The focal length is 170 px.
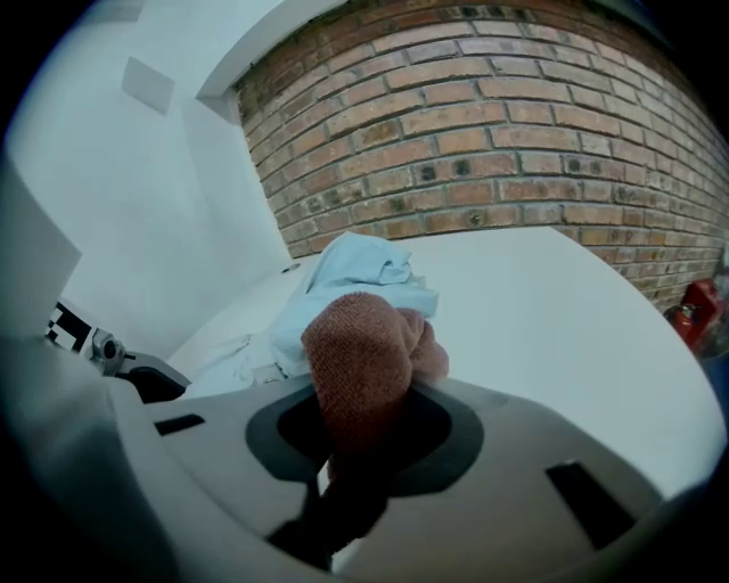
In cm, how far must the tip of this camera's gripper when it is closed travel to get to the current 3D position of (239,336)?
26.1

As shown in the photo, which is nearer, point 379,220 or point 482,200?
point 482,200

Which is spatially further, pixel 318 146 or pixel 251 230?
pixel 251 230

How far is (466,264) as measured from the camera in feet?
0.857

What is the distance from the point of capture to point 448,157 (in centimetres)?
31.3

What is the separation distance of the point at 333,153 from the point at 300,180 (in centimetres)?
13.6

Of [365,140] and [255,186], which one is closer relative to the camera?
[365,140]

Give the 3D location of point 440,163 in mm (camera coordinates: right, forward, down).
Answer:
(174, 326, -284)

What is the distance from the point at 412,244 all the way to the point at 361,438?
40.0 cm

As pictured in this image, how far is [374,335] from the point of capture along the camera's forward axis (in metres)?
0.070

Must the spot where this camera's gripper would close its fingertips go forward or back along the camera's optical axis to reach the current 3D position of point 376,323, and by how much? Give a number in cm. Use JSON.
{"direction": "back", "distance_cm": 3.5}

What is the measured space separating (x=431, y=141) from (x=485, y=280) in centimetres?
33.4

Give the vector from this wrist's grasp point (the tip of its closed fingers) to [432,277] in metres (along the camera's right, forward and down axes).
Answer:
(0.113, 0.151, -0.070)

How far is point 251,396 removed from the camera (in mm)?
61

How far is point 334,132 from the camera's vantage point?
35.6 cm

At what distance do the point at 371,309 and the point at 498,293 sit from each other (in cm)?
19.4

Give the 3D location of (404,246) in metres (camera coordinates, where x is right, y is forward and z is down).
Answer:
(0.099, 0.407, -0.101)

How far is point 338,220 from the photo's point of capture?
0.489m

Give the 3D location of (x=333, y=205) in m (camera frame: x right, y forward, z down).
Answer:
(-0.090, 0.470, -0.239)

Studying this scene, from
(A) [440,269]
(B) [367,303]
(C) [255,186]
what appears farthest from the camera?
(C) [255,186]

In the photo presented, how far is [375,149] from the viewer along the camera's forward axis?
35.5 centimetres

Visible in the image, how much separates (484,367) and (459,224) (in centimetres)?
37.6

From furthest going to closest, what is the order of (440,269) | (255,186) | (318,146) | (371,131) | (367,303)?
1. (255,186)
2. (318,146)
3. (371,131)
4. (440,269)
5. (367,303)

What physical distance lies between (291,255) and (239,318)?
36.1 cm

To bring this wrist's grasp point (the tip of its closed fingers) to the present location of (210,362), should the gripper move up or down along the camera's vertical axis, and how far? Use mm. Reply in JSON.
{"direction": "down", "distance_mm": 68}

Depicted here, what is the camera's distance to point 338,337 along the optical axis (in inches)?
2.70

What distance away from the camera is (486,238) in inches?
12.92
